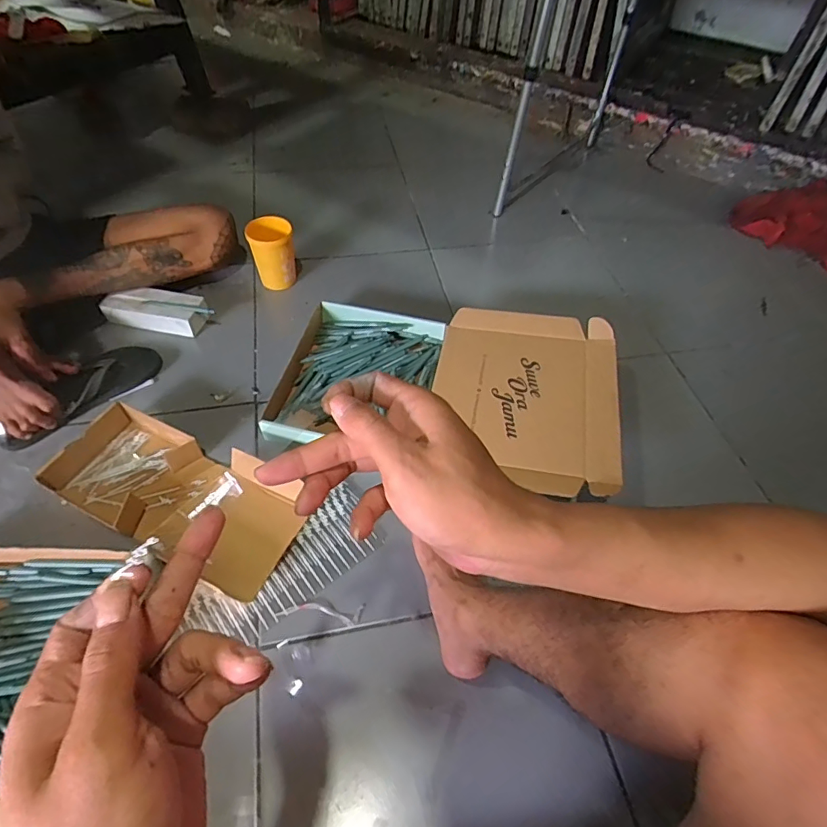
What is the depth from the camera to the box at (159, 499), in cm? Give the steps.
Edge pixels: (80, 437), (284, 553)
Actual size across the view ≈ 35.0 cm
Size in the image = √((284 − 80)² + (553 − 437)²) = 235 px
Focal length ≈ 490 px
Depth = focal length × actual size ÷ size in the image = 490 × 35.0 ÷ 235 = 73.0 cm
